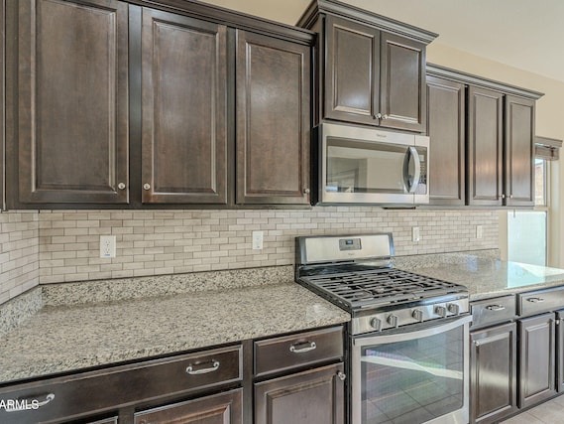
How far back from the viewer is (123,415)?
1.06 meters

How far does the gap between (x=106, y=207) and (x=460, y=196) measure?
7.60 ft

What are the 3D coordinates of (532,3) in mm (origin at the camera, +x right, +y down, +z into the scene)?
(1809, -1502, 2146)

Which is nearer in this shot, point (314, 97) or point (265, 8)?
point (314, 97)

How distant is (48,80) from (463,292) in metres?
2.31

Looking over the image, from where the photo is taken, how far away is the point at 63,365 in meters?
0.98

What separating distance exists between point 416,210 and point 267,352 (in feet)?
5.98

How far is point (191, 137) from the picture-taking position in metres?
1.46

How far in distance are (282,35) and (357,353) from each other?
5.54 ft

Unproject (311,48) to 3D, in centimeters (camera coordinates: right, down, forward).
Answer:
(17, -93, 171)

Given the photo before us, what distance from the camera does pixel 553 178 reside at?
3403 mm

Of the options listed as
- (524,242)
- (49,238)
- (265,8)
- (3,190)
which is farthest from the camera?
(524,242)

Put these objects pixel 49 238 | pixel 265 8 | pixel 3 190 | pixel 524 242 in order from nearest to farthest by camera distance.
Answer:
pixel 3 190
pixel 49 238
pixel 265 8
pixel 524 242

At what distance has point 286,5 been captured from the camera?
2075 millimetres

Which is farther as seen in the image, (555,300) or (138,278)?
(555,300)

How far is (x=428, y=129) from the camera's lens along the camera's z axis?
2.11 metres

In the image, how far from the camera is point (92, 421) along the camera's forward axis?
1.02m

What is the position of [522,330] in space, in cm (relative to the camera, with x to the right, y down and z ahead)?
(160, 78, 198)

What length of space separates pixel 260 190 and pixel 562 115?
155 inches

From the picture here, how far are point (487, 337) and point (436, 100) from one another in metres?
1.61

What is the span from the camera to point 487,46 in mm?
2732

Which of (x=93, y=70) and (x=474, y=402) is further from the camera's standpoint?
(x=474, y=402)

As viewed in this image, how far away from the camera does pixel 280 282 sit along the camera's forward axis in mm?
1994
